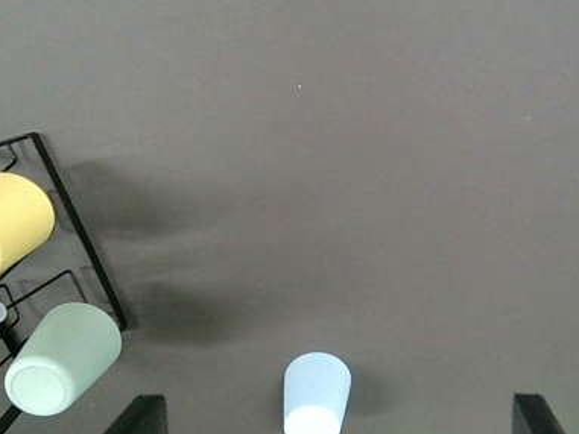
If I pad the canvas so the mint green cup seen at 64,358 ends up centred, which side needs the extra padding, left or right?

left

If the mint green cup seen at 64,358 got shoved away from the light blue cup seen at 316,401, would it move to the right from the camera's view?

no

